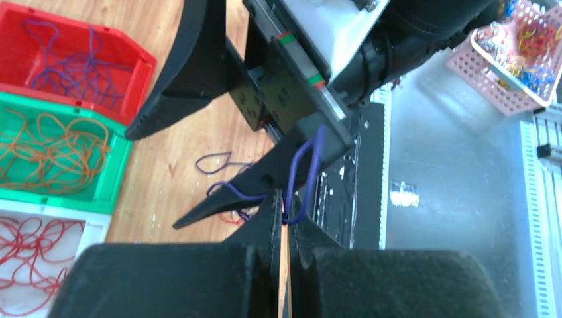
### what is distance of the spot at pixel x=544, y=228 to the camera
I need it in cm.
59.6 cm

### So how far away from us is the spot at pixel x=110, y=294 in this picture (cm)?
3.1 cm

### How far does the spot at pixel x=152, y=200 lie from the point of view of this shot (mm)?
421 mm

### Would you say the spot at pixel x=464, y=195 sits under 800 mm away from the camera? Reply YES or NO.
YES

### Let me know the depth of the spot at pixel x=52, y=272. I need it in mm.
365 mm

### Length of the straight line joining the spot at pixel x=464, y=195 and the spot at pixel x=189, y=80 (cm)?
58.2 cm

